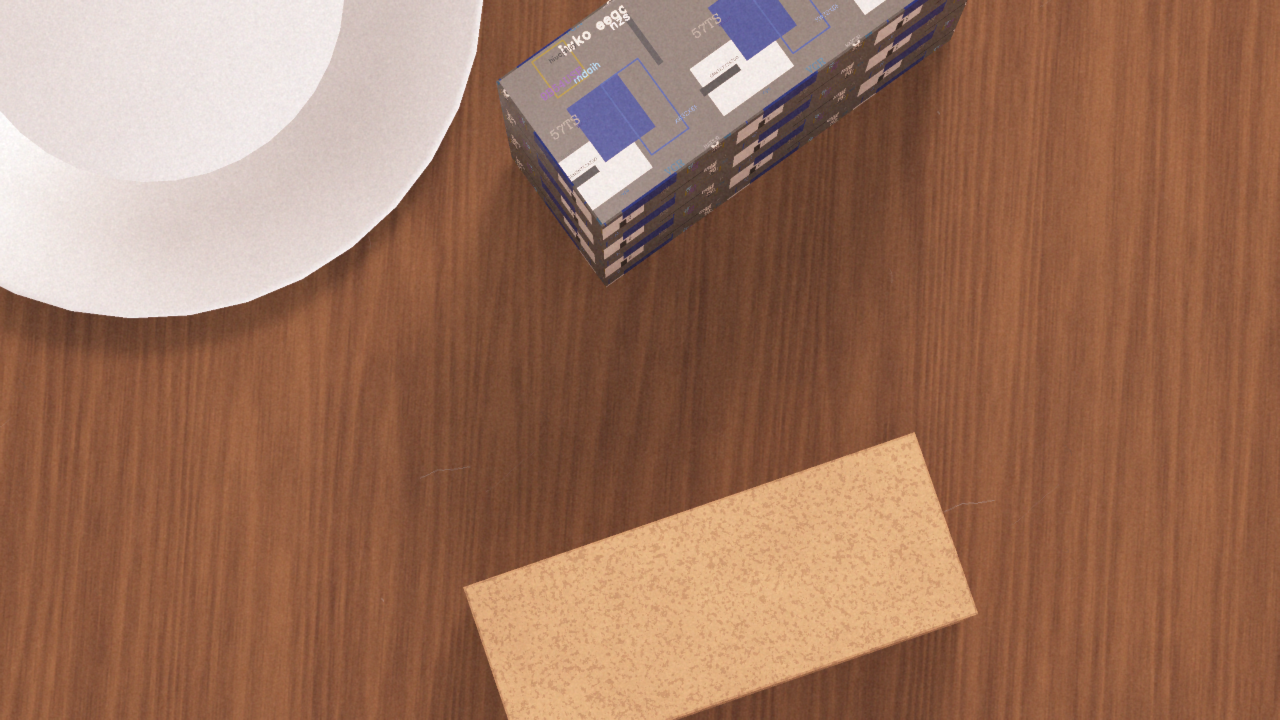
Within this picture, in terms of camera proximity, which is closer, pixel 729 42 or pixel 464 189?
pixel 729 42

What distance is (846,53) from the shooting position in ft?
5.189

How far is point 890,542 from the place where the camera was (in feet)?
5.455

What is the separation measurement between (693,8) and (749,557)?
21.8cm

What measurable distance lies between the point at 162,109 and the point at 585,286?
18.4 cm

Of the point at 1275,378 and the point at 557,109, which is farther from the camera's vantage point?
the point at 1275,378

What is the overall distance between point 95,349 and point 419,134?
0.156 meters

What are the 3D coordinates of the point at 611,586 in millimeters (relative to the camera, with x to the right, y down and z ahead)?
(-11, 85, 1661)

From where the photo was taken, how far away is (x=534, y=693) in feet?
5.438

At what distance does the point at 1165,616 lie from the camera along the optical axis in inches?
69.19

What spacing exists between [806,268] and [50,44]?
1.040 ft

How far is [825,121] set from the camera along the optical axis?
5.727 ft

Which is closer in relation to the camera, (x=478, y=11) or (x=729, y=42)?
(x=729, y=42)

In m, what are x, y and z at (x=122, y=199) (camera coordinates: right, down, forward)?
(-0.207, -0.064, 1.766)

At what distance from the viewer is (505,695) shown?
165.7 cm

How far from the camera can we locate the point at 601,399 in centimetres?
176.5

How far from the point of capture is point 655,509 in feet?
5.778

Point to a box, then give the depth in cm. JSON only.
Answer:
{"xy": [727, 595], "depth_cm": 166.1}
